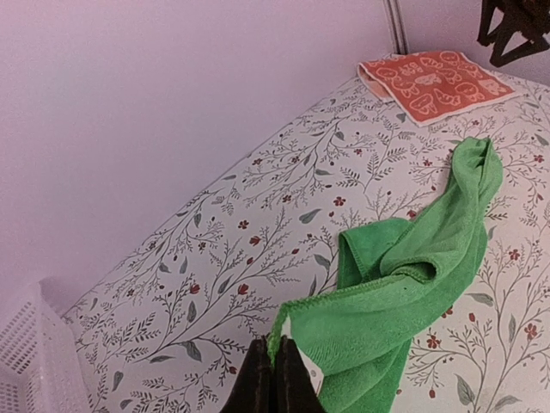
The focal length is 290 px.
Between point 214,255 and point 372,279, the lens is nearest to point 372,279.
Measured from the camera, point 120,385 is 30.0 centimeters away.
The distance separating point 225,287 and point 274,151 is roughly 27.0 centimeters.
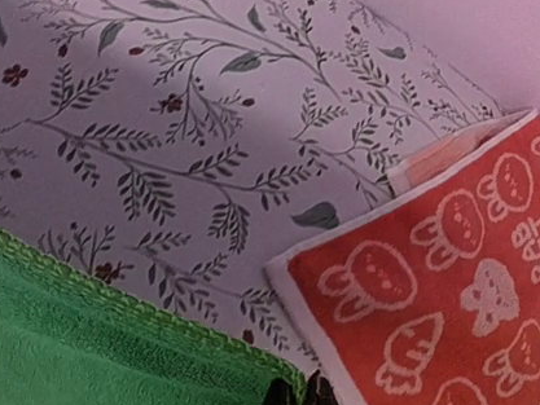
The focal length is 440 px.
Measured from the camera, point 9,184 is 22.5 centimeters away.
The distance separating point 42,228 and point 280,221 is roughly 14.0 centimeters.
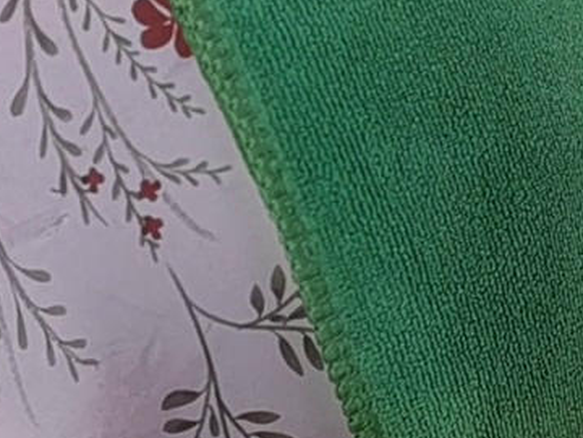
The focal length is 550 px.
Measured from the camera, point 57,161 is 8.9 centimeters away.
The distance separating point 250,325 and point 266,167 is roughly 2.8 centimeters.
